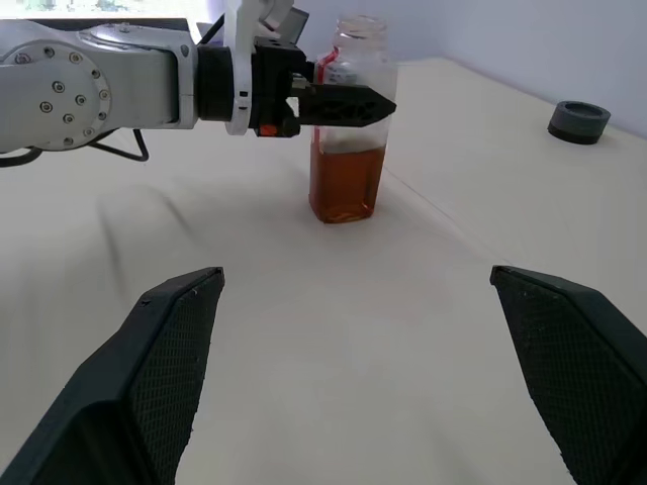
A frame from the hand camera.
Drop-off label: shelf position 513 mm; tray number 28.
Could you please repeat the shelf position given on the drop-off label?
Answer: 513 mm
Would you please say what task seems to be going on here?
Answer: A robot arm gripping a bottle
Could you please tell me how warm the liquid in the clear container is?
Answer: I'm afraid the photo can't show the liquid's temperature, so I can't tell.
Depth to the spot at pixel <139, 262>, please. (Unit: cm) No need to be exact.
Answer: 30 cm
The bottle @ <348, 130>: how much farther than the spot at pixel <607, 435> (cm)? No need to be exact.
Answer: 24 cm
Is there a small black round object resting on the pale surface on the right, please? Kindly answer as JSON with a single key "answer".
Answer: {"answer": "yes"}
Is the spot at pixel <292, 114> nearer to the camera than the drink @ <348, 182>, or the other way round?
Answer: the spot at pixel <292, 114>
